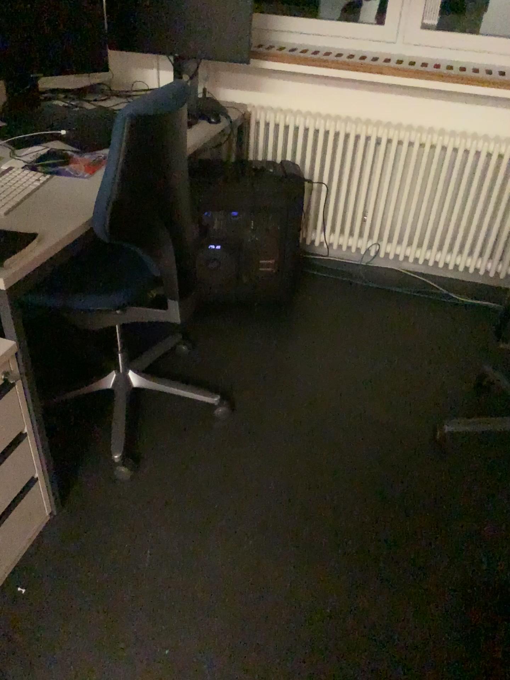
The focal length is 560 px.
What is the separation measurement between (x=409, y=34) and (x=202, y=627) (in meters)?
2.37

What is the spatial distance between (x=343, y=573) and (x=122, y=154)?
1191 mm

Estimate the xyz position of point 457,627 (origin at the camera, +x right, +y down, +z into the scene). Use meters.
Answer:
(0.50, 0.73, 1.40)

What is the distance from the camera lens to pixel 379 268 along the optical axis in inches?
113

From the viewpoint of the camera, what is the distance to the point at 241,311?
2527mm

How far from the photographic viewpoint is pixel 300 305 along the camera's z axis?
2590 mm

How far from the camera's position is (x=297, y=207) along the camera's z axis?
2.35 m

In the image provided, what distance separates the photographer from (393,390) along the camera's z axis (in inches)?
83.5

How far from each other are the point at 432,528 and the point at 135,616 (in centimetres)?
85

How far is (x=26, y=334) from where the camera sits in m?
2.07

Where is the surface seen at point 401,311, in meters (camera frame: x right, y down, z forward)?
(0.68, -0.10, 2.59)

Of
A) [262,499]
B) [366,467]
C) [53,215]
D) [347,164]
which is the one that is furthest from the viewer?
[347,164]

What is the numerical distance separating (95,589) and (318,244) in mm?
1939

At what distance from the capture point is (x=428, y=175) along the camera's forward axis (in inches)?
99.5

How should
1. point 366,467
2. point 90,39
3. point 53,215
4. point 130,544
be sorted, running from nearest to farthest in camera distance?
point 53,215, point 130,544, point 366,467, point 90,39

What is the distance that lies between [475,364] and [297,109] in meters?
1.38

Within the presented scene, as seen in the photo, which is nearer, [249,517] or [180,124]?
[180,124]

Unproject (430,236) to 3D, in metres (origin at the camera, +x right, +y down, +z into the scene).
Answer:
(0.84, -0.46, 2.68)

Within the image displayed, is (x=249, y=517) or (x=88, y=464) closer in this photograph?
(x=249, y=517)

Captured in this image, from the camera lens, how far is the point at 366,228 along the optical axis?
2.75 meters

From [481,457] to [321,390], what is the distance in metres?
0.59

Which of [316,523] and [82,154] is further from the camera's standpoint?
[82,154]

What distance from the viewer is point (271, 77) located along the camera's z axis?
256cm
